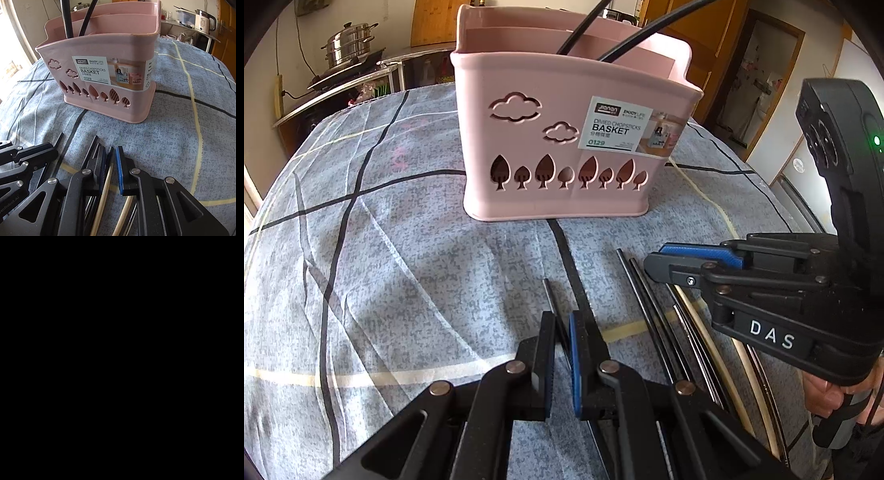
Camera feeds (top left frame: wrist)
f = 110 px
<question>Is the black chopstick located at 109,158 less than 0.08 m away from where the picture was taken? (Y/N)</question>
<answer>N</answer>
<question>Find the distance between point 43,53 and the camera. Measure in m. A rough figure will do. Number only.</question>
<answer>0.10</answer>
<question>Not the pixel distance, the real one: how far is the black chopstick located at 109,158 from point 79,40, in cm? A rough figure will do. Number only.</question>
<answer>12</answer>
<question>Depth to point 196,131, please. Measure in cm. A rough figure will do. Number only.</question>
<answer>13</answer>
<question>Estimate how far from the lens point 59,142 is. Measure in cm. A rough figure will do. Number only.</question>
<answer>14</answer>
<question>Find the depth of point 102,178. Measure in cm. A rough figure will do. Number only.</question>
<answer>7</answer>
